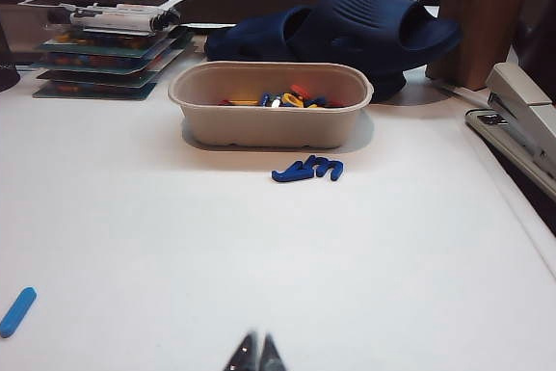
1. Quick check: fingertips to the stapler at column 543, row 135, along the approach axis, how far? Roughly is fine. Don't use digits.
twenty-seven centimetres
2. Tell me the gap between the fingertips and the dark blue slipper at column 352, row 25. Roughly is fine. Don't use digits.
forty-two centimetres
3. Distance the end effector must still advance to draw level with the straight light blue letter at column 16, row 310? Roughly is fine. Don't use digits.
eleven centimetres
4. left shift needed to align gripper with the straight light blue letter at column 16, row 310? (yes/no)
yes
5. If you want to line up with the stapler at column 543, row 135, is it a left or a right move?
right
